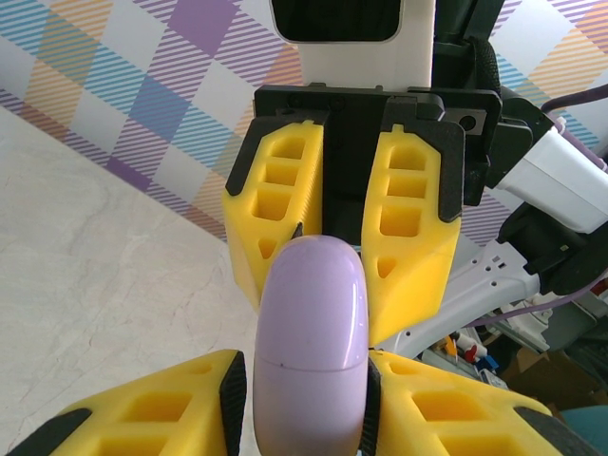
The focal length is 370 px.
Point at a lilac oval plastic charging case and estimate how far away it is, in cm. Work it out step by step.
Pixel: (312, 351)
Edges: (255, 345), (367, 345)
Size in pixels = 367 - 255 = 112 px
Real size ≈ 2.1 cm
Depth = focal length × real size / size in pixels = 370 × 2.1 / 112 = 6.9 cm
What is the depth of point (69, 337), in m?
0.395
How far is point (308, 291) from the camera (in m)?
0.067
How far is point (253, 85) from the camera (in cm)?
63.8
